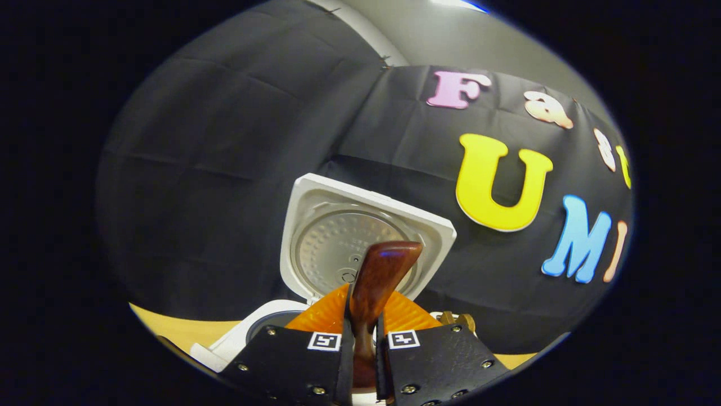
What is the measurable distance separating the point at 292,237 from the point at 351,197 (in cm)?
10.9

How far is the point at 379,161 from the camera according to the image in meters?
0.636

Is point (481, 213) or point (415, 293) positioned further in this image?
point (481, 213)

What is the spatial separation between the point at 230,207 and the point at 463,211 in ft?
2.968

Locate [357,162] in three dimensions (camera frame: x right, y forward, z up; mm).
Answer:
(-18, 656, 189)

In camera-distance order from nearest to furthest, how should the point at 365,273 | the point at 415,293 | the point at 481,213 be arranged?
the point at 365,273, the point at 415,293, the point at 481,213

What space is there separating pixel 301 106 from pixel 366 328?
0.909 metres

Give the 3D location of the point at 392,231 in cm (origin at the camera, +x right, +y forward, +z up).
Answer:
(3.7, 22.5, -3.5)

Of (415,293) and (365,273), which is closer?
(365,273)

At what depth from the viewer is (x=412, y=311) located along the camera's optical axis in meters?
0.092

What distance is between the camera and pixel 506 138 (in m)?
0.448

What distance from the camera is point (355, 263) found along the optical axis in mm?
242

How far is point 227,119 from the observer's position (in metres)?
0.541

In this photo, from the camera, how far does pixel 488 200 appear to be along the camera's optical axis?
17.69 inches

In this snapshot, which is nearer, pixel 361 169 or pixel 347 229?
pixel 347 229

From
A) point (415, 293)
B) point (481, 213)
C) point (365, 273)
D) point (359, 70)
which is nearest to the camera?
point (365, 273)

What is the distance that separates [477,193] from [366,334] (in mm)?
533

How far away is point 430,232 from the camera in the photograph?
0.714 ft

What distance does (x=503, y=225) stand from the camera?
0.414 metres

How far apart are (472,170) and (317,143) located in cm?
57.7

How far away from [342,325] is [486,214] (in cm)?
52.9

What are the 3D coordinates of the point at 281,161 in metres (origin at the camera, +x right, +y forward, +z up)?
(-0.335, 0.673, 0.211)

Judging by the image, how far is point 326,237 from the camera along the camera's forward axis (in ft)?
0.786
